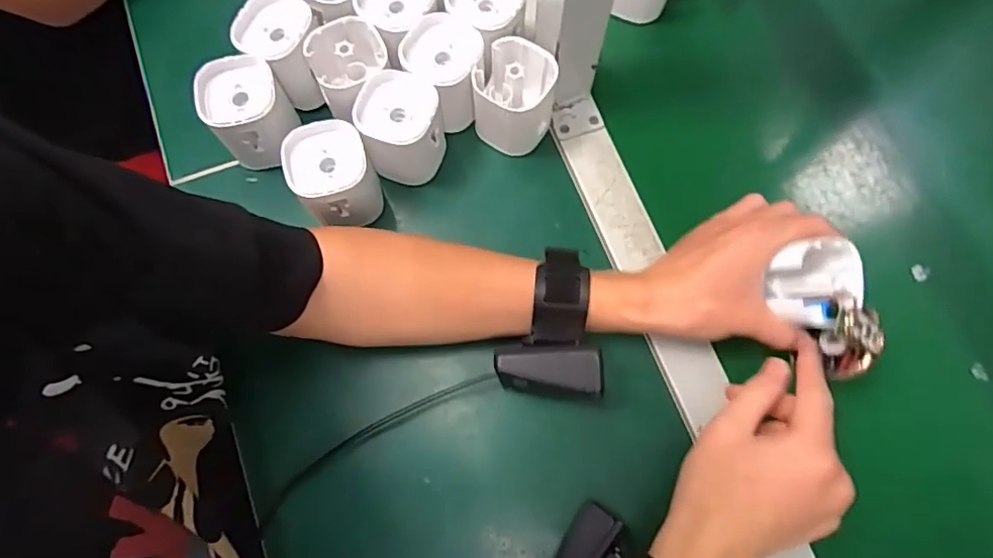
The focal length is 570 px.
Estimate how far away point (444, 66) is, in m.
0.403
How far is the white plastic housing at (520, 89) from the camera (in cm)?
42.5
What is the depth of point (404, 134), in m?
0.393
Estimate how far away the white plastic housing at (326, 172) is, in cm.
40.9
